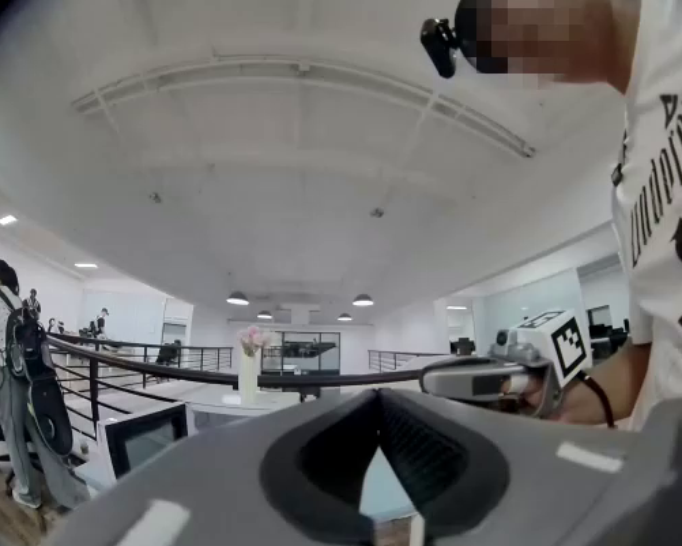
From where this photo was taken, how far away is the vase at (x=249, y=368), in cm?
The depth of the vase at (x=249, y=368) is 72.4cm.
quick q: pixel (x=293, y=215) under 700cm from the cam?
yep
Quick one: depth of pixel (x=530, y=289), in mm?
Seen from the camera, pixel (x=530, y=289) lies at a depth of 3195mm.
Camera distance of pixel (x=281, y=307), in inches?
Seen from the camera, pixel (x=281, y=307) lies at a depth of 294.2in.
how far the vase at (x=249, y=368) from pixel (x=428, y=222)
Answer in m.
Going straight from the vase at (x=249, y=368) to pixel (x=428, y=222) covers 3.960m.
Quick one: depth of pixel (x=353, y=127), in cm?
Pixel (x=353, y=127) lies at roughly 223.6cm from the camera.
